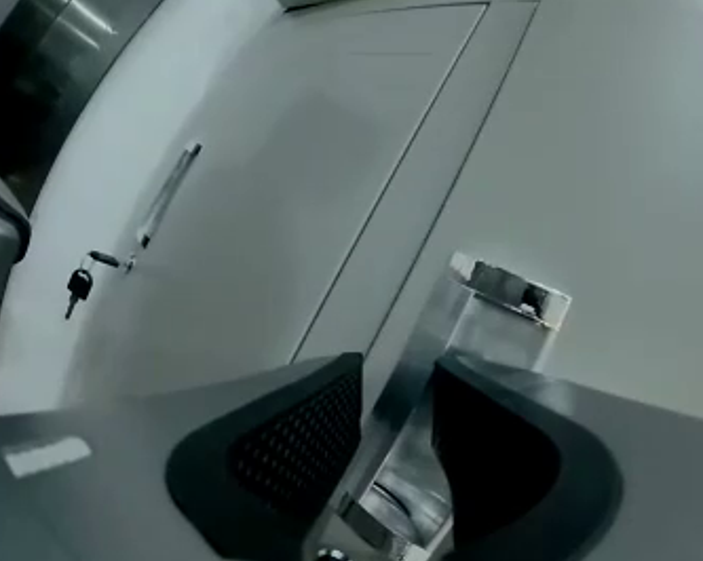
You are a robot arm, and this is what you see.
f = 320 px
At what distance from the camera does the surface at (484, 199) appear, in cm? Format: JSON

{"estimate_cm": 10.4}

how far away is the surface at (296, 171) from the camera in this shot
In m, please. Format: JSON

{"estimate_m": 0.167}

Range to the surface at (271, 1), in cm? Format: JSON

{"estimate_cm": 30.0}

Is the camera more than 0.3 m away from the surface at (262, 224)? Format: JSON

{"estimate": false}

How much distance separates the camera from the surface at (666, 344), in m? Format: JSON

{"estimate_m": 0.065}

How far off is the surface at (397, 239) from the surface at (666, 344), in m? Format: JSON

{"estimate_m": 0.097}

